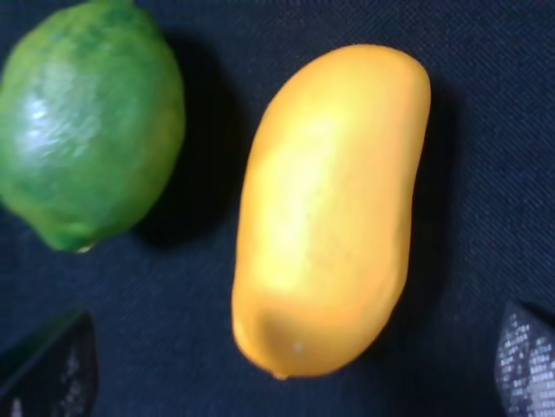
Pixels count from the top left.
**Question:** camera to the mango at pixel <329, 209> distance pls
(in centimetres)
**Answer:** The mango at pixel <329, 209> sits about 16 cm away.

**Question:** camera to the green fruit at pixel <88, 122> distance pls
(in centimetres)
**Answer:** The green fruit at pixel <88, 122> sits about 17 cm away.

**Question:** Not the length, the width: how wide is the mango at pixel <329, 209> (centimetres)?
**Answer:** Approximately 6 cm.

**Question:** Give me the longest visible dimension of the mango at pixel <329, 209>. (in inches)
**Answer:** It comes to about 4 in.

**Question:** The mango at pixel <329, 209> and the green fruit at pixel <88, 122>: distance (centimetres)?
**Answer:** That's roughly 8 cm.

